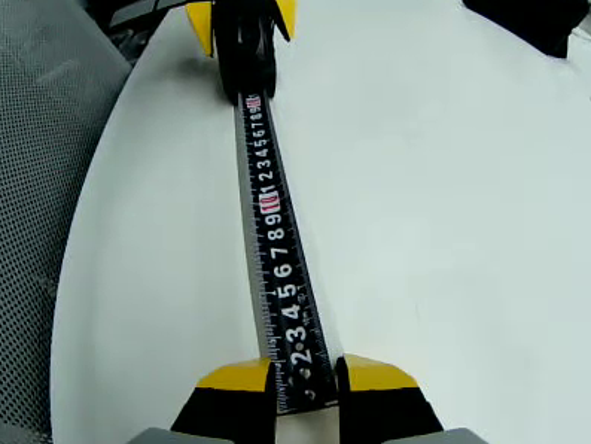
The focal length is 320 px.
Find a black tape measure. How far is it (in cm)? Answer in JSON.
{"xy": [288, 315], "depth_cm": 12.9}
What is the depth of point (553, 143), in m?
0.213
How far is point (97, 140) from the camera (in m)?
0.261
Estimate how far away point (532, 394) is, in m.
0.104
